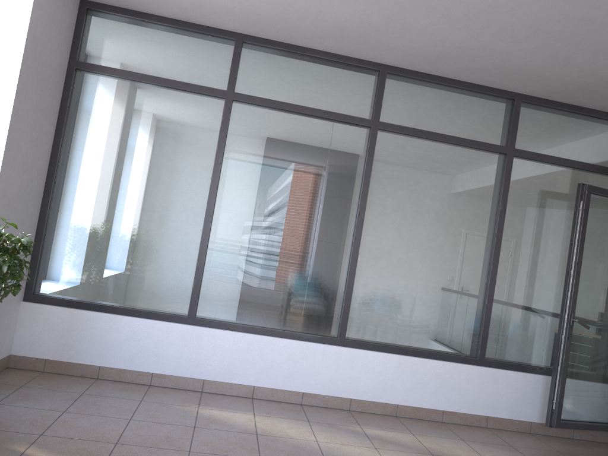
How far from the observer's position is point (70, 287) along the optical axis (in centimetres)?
409

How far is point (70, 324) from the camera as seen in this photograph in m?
4.03

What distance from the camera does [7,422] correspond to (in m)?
2.94

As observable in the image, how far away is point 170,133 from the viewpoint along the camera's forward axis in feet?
13.9

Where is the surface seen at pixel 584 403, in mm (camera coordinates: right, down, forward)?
(2337, 1461, 4386)

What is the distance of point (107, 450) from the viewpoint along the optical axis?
279cm

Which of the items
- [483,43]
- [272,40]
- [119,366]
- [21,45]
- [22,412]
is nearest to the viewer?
[22,412]

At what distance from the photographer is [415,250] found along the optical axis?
14.7 ft

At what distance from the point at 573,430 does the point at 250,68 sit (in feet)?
13.6

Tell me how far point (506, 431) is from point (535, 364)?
63 cm

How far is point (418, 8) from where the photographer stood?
3446 millimetres

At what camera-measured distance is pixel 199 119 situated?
4269 mm

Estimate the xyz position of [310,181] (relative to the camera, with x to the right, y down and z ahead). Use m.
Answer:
(0.05, -0.39, 4.38)

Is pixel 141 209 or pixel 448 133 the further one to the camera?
pixel 448 133

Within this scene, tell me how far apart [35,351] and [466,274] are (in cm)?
352

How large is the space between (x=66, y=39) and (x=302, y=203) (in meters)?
2.21

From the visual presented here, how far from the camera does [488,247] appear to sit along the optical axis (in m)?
4.57

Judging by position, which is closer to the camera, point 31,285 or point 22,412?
point 22,412

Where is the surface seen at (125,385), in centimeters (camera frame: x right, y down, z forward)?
(-136, 119, 400)

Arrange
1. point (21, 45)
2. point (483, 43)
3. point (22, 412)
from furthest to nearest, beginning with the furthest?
point (483, 43)
point (21, 45)
point (22, 412)

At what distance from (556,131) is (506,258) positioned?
123cm

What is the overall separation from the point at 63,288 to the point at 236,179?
159 cm

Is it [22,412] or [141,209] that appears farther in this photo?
[141,209]
